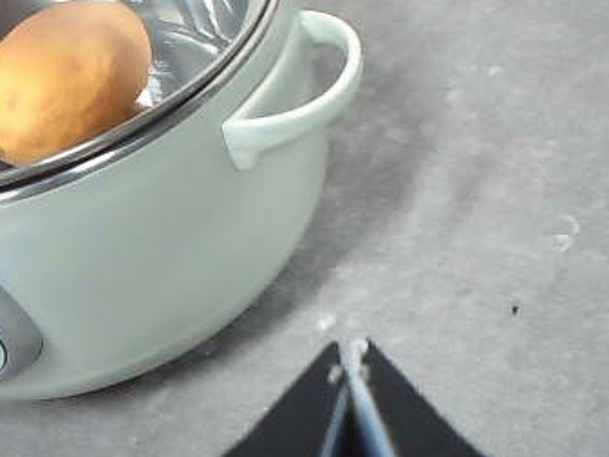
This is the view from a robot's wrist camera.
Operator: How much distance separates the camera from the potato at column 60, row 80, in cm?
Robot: Roughly 36 cm.
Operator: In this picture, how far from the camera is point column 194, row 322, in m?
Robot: Point column 194, row 322 sits about 0.34 m away.
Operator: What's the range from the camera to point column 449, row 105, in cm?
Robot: 46 cm from the camera.
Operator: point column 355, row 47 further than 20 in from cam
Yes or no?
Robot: No
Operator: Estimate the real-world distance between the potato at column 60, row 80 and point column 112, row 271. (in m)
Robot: That's roughly 0.11 m.
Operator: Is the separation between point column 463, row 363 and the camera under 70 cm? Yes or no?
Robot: Yes
